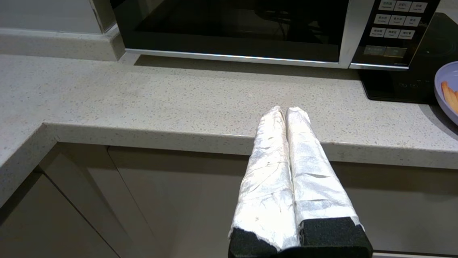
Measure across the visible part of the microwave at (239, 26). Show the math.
Real span ~ 48.5 cm
Edges: (118, 26), (427, 26)
Apparent span = 427 - 118 = 309 px
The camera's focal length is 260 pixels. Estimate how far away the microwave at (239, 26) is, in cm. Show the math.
Depth = focal length * real span / apparent span = 260 * 48.5 / 309 = 40.8 cm
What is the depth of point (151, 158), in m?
0.433
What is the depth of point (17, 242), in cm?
36.7
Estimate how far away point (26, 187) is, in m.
0.376
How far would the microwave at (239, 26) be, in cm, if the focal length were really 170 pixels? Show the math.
Depth = focal length * real span / apparent span = 170 * 48.5 / 309 = 26.7 cm
